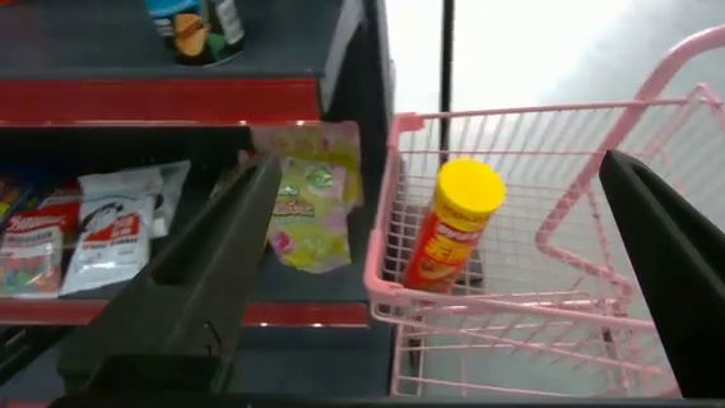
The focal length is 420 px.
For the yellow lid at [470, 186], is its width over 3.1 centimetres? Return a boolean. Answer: True
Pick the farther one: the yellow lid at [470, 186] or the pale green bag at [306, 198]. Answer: The pale green bag
